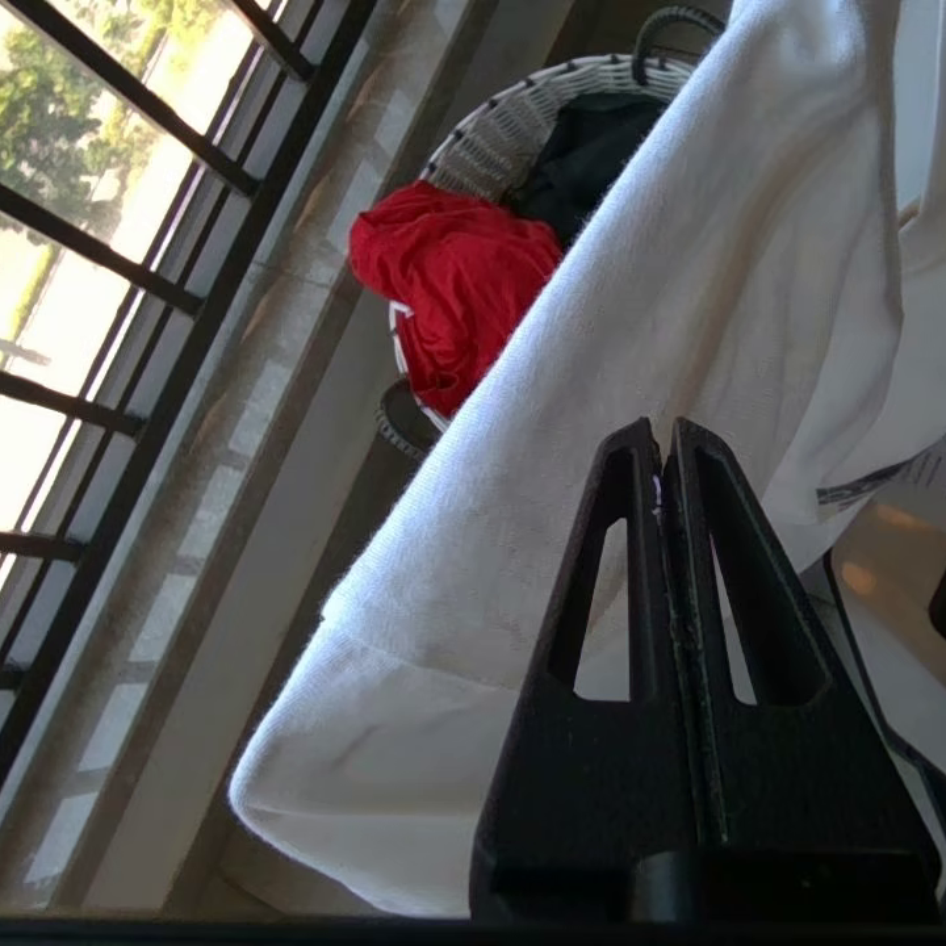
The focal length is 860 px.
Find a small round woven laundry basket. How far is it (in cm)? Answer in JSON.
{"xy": [481, 162], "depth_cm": 83.2}
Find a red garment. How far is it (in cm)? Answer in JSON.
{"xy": [452, 258], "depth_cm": 73.7}
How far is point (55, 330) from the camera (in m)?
0.751
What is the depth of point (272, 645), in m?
1.025
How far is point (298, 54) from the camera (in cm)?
84.6
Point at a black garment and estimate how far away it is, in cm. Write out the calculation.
Pixel: (603, 122)
Endpoints: (537, 218), (622, 94)
Size in the image = √((622 − 537)² + (218 − 94)²) = 150 px
True size ≈ 13.5 cm
Depth = focal length × true size ÷ size in the image = 860 × 13.5 ÷ 150 = 77.4 cm
